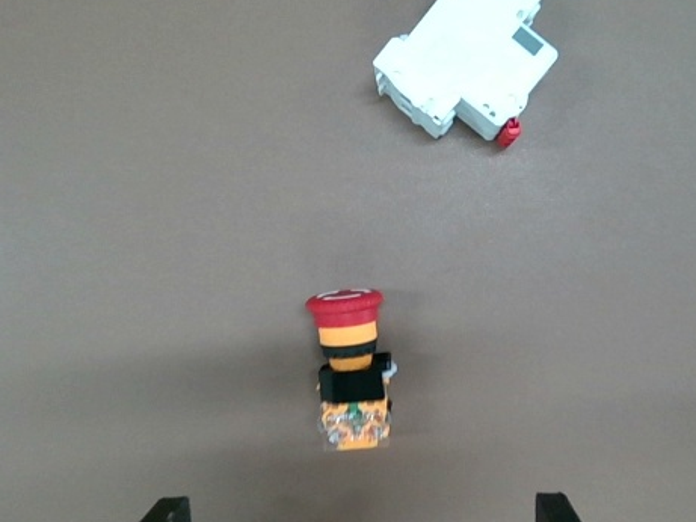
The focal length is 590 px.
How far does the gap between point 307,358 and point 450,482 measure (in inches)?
4.01

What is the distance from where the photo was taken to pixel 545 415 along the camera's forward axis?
299 mm

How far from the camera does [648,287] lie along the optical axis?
293mm

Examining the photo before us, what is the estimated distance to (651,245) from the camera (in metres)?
0.293

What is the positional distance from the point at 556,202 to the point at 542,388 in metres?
0.098

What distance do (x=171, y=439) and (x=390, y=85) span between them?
217 mm

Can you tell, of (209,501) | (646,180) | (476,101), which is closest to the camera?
(476,101)

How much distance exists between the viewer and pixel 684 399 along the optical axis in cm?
29.1

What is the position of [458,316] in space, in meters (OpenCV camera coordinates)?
(0.058, 0.029, 0.303)

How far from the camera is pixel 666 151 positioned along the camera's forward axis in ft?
0.956

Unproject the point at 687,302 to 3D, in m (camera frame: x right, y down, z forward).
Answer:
(0.179, 0.022, 0.291)

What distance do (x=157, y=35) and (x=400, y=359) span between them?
0.211m

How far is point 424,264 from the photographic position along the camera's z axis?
1.000 ft

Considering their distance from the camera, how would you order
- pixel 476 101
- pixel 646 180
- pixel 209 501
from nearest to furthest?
pixel 476 101, pixel 646 180, pixel 209 501

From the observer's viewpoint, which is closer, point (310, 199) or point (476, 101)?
point (476, 101)

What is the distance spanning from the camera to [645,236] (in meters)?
0.293

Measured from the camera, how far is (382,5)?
0.307 metres

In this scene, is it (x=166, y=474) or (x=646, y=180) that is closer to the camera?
(x=646, y=180)

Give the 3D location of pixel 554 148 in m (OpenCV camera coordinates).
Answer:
(0.108, -0.058, 0.298)

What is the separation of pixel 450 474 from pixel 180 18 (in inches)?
10.97

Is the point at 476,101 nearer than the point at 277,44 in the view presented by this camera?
Yes

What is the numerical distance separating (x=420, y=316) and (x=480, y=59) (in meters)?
0.129

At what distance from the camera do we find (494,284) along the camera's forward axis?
0.988 ft
